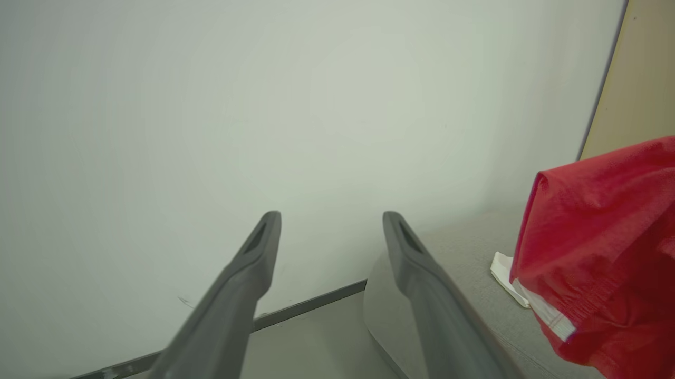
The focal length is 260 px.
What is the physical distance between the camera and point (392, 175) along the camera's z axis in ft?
2.854

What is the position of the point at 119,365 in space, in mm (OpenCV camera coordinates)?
(-554, 419, 620)

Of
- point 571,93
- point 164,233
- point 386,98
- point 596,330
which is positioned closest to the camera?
point 596,330

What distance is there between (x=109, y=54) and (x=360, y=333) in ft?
3.016

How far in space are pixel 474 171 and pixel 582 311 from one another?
0.964 m

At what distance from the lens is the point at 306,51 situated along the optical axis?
607 millimetres

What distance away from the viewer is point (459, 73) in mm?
858

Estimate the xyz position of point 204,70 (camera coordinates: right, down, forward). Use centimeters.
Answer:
(-27.7, -27.5, 52.4)

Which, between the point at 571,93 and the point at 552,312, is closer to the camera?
the point at 552,312

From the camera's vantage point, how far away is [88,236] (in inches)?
20.29

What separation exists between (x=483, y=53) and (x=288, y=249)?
3.120 ft

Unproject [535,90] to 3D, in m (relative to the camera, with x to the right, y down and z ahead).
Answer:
(0.894, -0.503, 1.118)

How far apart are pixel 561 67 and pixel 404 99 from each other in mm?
994

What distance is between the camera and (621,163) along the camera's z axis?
0.206 meters

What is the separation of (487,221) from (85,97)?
98.2cm

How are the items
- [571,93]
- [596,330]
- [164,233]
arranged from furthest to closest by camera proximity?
[571,93] → [164,233] → [596,330]

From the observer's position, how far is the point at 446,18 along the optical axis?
0.755 meters

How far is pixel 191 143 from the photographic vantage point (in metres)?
0.558

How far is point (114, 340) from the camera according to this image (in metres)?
0.600

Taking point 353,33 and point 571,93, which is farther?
point 571,93

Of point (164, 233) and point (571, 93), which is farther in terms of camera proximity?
point (571, 93)

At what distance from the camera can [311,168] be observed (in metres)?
0.717

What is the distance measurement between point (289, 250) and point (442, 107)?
2.295ft
